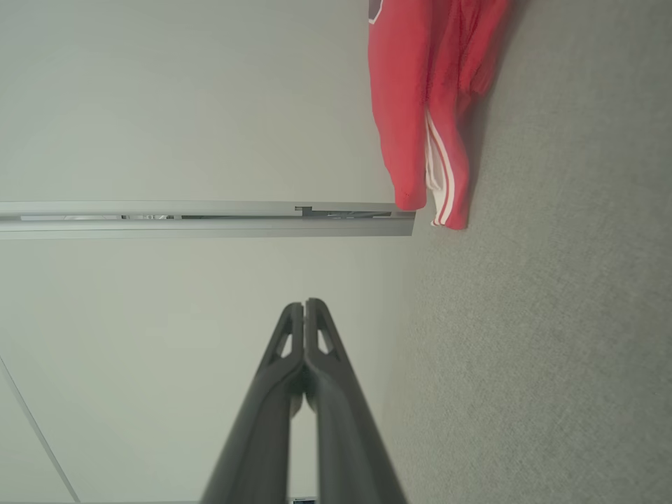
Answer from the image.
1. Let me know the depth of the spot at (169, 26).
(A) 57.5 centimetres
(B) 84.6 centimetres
A
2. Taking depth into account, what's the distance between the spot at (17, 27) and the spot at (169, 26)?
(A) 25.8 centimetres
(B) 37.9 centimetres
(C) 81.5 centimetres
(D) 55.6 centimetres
A
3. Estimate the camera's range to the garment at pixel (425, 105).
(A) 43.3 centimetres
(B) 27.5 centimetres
B
